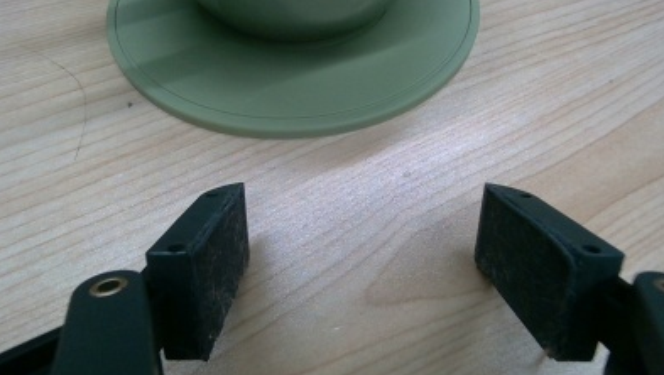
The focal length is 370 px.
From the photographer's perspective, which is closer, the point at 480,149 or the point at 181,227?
the point at 181,227

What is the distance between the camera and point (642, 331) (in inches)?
2.13

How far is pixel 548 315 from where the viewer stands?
6.8cm

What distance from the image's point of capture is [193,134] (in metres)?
0.127

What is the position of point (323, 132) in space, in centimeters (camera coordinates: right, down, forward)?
(-0.3, -1.9, 12.6)

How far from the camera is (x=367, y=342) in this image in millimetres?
94

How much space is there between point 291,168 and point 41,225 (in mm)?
78

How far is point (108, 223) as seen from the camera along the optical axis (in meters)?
0.110

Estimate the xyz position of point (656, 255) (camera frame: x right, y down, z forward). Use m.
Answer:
(0.094, 0.020, 0.106)

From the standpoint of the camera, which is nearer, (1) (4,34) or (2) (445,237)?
(2) (445,237)

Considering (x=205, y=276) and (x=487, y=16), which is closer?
(x=205, y=276)

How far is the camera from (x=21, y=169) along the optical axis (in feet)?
0.389

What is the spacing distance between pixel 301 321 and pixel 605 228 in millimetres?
94

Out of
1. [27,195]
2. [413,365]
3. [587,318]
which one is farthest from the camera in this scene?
[27,195]

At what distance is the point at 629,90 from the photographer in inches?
5.50

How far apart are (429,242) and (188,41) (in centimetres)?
11.9

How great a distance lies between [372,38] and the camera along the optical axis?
0.480 feet

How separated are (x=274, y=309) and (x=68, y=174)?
83 mm

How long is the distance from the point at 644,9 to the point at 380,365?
7.55 inches

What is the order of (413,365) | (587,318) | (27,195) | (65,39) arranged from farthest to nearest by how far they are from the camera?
(65,39), (27,195), (413,365), (587,318)

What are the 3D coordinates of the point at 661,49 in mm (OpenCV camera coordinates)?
(134, -56, 151)

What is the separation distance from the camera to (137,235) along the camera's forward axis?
0.354 feet

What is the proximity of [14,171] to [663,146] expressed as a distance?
0.219 m
